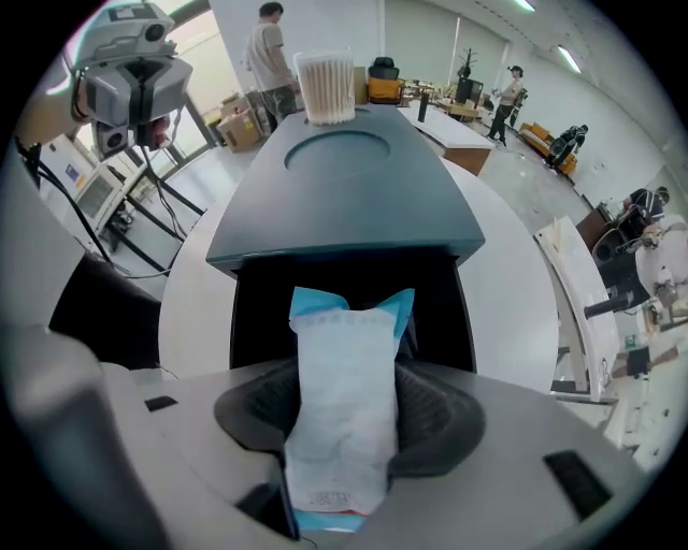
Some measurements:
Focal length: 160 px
(1) Check: the spot at (381, 215) nearer than 0.05 m to camera? Format: JSON
Solution: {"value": false}
(2) What's the depth of the dark teal box @ (345, 194) in this frame, in m? Format: JSON
Solution: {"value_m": 0.097}
(3) Could you estimate how much farther the spot at (200, 257) is from the camera than the spot at (218, 317), in m? Format: JSON
Solution: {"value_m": 0.033}
(4) Looking at this photo, would you say the spot at (326, 179) is nearer to the camera than the spot at (435, 136)? Format: JSON
Solution: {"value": true}
(5) At what distance from the camera does the spot at (319, 130) appear, in m? Format: JSON
Solution: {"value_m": 0.127}
(6) Can you tell how far the spot at (249, 146) is from the camera, in m? Format: JSON
Solution: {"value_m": 1.859}
(7) Distance of the dark teal box @ (345, 194) relative to the spot at (326, 179), in m? Format: JSON
Solution: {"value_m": 0.022}
